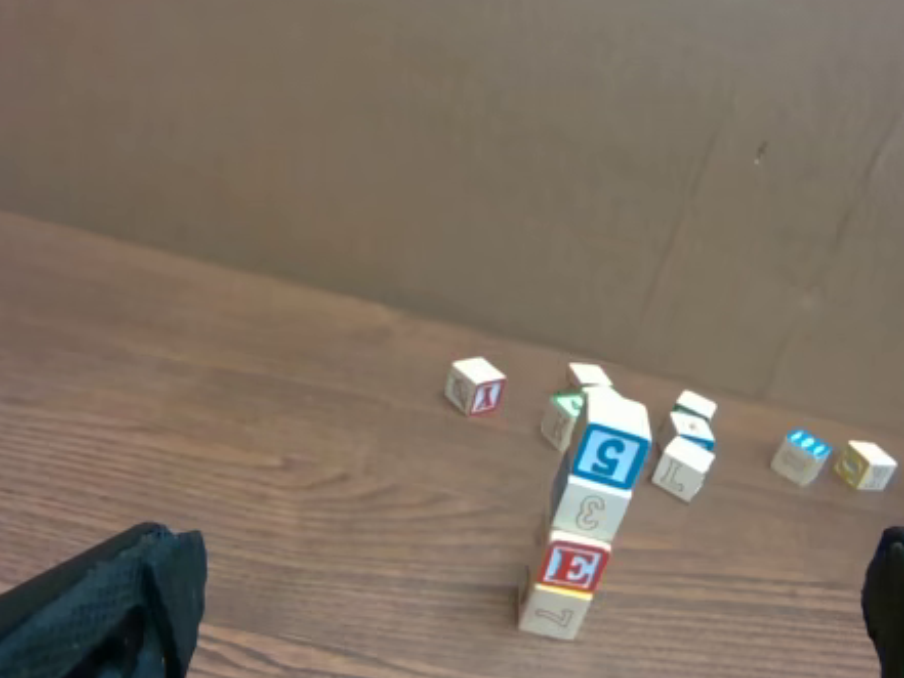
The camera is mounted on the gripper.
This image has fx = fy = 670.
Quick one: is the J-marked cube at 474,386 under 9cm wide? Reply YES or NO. YES
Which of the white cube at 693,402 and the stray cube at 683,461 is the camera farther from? I'd go with the white cube.
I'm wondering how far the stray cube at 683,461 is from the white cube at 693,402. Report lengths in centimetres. The distance is about 9.8cm.
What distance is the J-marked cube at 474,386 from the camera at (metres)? Roughly 0.484m.
